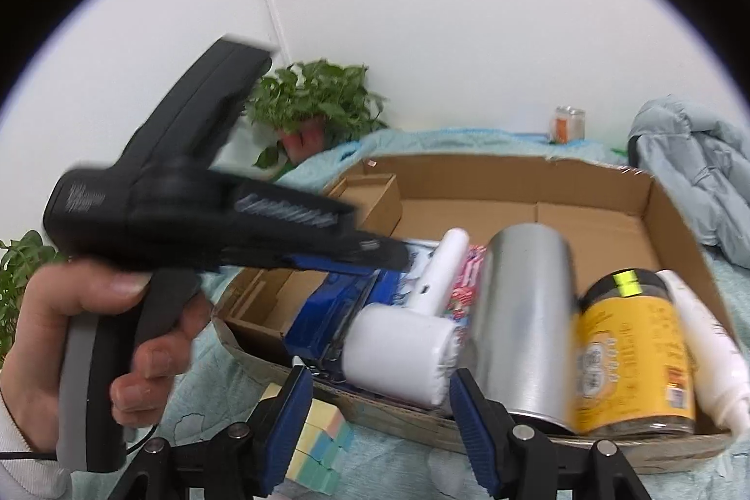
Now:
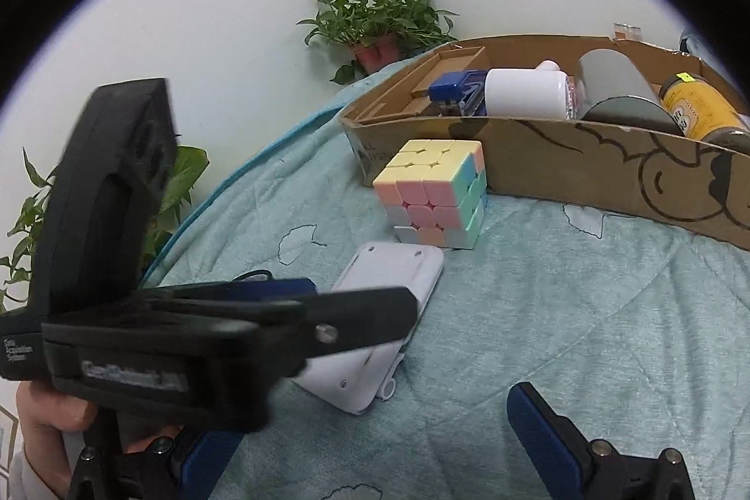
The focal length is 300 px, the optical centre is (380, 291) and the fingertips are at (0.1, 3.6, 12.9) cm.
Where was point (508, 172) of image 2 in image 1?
[374, 419]
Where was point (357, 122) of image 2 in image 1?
[228, 323]
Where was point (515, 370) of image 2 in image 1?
out of view
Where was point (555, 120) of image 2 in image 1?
[413, 413]
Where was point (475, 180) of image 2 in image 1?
[331, 444]
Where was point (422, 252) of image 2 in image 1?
out of view
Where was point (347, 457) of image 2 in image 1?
out of view
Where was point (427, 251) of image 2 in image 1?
out of view
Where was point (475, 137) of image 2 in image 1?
[331, 401]
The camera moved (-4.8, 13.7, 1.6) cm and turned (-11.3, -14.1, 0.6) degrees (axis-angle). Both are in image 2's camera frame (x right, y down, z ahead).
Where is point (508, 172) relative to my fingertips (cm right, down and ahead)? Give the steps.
Same point in image 1: (374, 419)
Lens distortion: too large to triangulate
Depth by eye ≈ 18.9 cm
Right of the camera ≈ 9.2 cm
Down from the camera ≈ -8.5 cm
From the fingertips = (right, down, depth) − fingertips = (9.2, -8.5, 18.9) − (0.1, 3.6, 12.9) = (9.1, -12.1, 6.0) cm
Between the fingers? no
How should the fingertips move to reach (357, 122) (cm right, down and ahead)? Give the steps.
Same point in image 1: (228, 323)
Lens distortion: too large to triangulate
Depth by eye ≈ 25.0 cm
Right of the camera ≈ -2.2 cm
Down from the camera ≈ -16.0 cm
From the fingertips = (right, down, depth) − fingertips = (-2.2, -16.0, 25.0) − (0.1, 3.6, 12.9) = (-2.3, -19.6, 12.1) cm
Between the fingers? no
